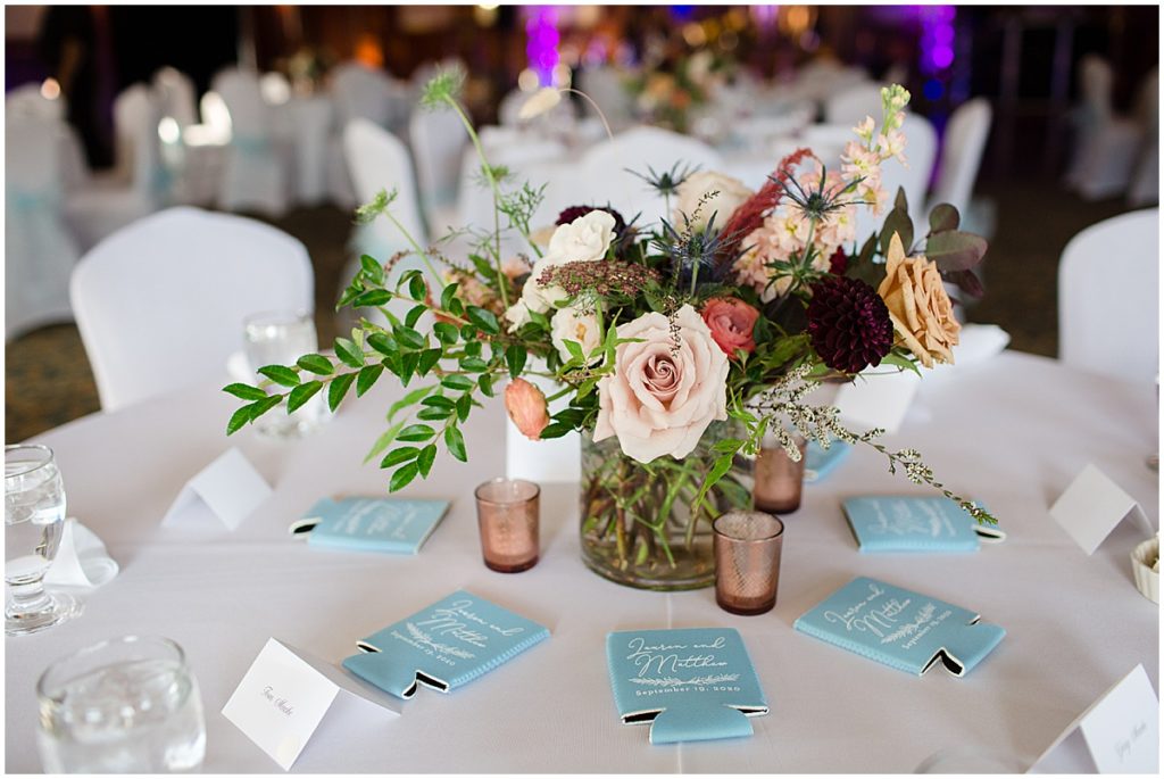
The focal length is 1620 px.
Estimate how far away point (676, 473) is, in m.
1.063
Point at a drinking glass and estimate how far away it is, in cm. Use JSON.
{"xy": [122, 711], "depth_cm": 82.3}
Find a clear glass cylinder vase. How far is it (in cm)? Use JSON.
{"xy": [657, 513], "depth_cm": 107.8}
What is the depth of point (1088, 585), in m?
1.098
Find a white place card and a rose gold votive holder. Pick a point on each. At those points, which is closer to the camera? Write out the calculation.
White place card: at (294, 701), depth ≈ 94.2 cm
Rose gold votive holder: at (747, 562), depth ≈ 104.3 cm
Comparison: 94.2 < 104.3
Answer: white place card
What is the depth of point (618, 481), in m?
1.074
